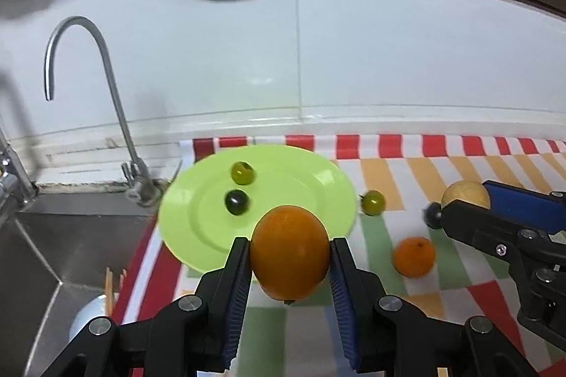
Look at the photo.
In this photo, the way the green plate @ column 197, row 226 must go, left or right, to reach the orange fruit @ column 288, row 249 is right.
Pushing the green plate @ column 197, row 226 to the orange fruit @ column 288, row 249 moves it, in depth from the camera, closer
